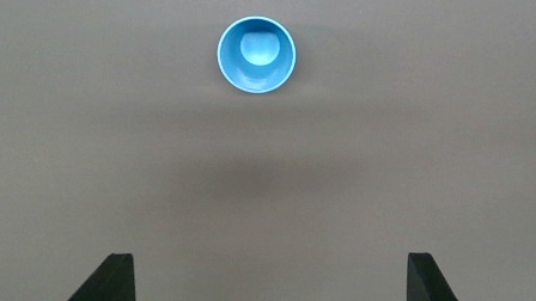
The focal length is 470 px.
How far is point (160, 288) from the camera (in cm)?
62.6
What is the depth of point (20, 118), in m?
0.57
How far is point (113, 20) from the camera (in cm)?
55.5
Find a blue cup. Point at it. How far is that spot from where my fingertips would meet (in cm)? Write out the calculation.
Where the fingertips would meet: pixel (272, 263), depth ≈ 16.4 cm
Blue cup: pixel (256, 48), depth ≈ 56.1 cm
Ahead = object depth - fingertip depth = 56.1 - 16.4 = 39.7 cm
Right of the fingertips ≈ -4.4 cm
Down from the fingertips ≈ -11.1 cm
Straight-line distance = √(ahead² + right² + down²) = √(39.7² + (-4.4)² + (-11.1)²) = 41.5 cm
